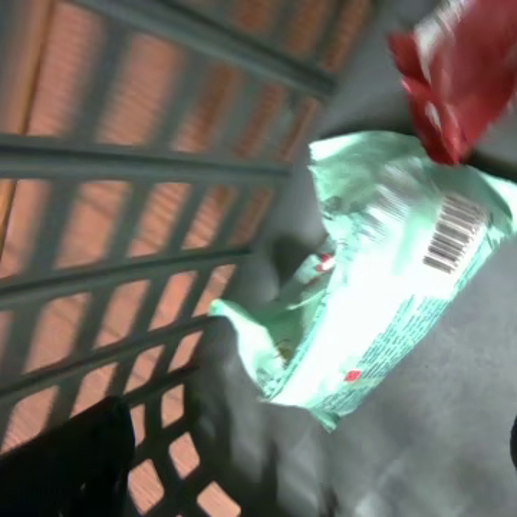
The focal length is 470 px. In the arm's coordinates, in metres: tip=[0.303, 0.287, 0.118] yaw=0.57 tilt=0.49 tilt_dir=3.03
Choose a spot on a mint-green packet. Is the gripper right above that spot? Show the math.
Mint-green packet: pixel (395, 280)
Going straight down, the gripper lands at: (388, 338)
Error right in the picture ~ 0.002 m
Error up in the picture ~ 0.020 m
Picture right, in the arm's axes = (cos(yaw), sin(yaw)) = (cos(0.57), sin(0.57)) = (0.842, 0.540)
Picture up, in the arm's axes = (-sin(yaw), cos(yaw)) = (-0.540, 0.842)
Move = error right * picture right + error up * picture up = 0.002 * (0.842, 0.540) + 0.020 * (-0.540, 0.842) = (-0.009, 0.018) m
Goal = tip + move = (0.303, 0.287) + (-0.009, 0.018) = (0.294, 0.305) m
Length of the move = sqrt((-0.009)**2 + 0.018**2) = 0.02012 m
Lined up (within 0.02 m)? 0.02012 >= 0.02, so no
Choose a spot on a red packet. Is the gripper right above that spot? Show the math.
Red packet: pixel (487, 58)
Going straight down, the gripper lands at: (388, 338)
Error right in the picture ~ 0.023 m
Error up in the picture ~ 0.088 m
Picture right, in the arm's axes = (cos(yaw), sin(yaw)) = (cos(0.57), sin(0.57)) = (0.842, 0.540)
Picture up, in the arm's axes = (-sin(yaw), cos(yaw)) = (-0.540, 0.842)
Move = error right * picture right + error up * picture up = 0.023 * (0.842, 0.540) + 0.088 * (-0.540, 0.842) = (-0.028, 0.087) m
Goal = tip + move = (0.303, 0.287) + (-0.028, 0.087) = (0.275, 0.374) m
Length of the move = sqrt((-0.028)**2 + 0.087**2) = 0.091 m
Lined up (within 0.02 m)? 0.091 >= 0.02, so no
